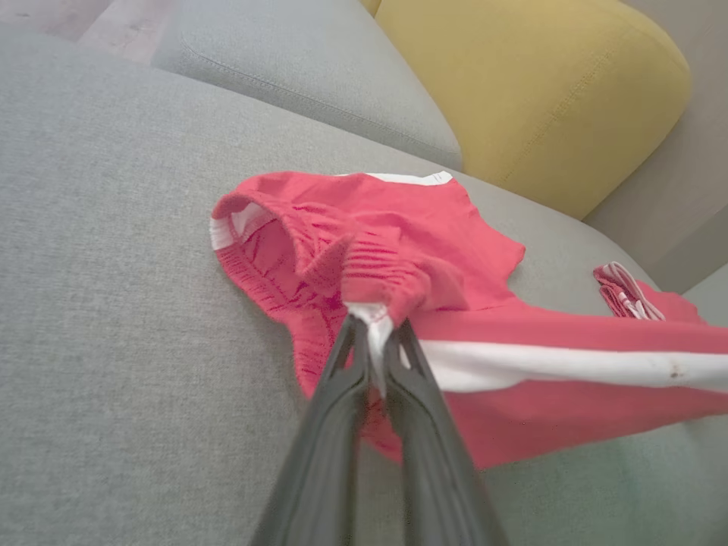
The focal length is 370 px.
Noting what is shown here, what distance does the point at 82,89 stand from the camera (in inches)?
11.46

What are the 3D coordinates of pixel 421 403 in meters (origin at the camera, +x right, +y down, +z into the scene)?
(0.011, 0.026, 0.072)

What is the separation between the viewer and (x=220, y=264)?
0.23 metres

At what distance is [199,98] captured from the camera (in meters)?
0.36

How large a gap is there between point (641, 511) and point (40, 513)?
37.7 cm

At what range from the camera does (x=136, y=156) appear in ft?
0.85

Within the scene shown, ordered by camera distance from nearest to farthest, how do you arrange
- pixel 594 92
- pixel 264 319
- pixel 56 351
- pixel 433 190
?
pixel 56 351
pixel 264 319
pixel 433 190
pixel 594 92

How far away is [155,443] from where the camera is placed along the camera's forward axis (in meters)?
0.16

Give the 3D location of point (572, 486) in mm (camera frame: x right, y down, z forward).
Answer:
(148, 152, 247)

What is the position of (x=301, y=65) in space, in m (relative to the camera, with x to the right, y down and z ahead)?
(-0.100, -0.332, 0.605)

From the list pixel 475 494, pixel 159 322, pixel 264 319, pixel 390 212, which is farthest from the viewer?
pixel 390 212

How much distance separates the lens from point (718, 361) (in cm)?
14.6

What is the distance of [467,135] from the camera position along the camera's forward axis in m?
0.81

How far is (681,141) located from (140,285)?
95.3cm

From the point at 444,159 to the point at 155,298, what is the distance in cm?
63.2

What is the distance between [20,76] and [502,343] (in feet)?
1.23

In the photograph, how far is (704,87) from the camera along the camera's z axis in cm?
68.5

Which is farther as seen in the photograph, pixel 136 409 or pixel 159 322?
pixel 159 322

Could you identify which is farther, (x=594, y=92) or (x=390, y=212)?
(x=594, y=92)

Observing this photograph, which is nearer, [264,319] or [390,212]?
[264,319]

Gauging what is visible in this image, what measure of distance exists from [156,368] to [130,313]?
33mm

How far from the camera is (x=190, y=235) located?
232mm

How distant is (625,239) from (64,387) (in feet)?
3.12
